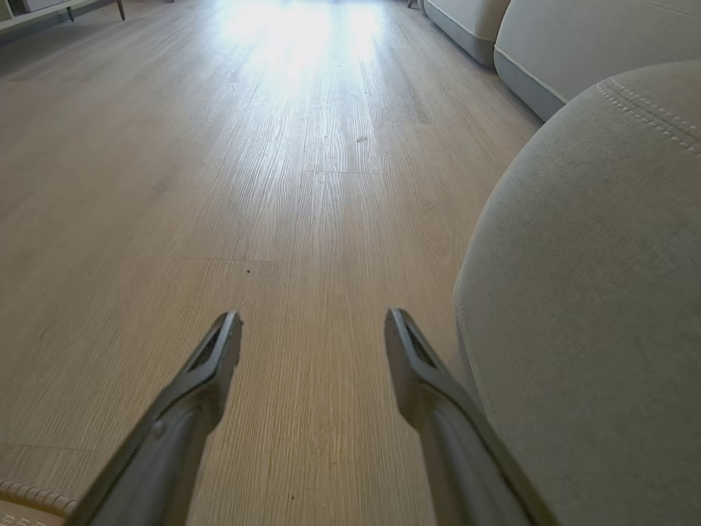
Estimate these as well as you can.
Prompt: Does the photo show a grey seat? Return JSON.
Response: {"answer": true}

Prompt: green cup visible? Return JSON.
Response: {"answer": false}

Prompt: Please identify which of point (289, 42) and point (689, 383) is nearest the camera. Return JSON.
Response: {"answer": "point (689, 383)"}

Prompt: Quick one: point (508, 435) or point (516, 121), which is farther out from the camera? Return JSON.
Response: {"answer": "point (516, 121)"}

